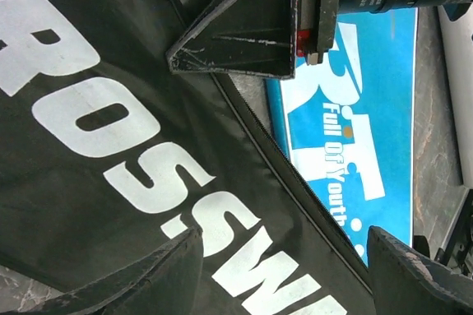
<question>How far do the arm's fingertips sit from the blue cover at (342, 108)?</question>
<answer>21.5 cm</answer>
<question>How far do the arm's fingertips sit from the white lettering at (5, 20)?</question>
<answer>16.4 cm</answer>
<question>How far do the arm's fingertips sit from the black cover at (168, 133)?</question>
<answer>10.9 cm</answer>
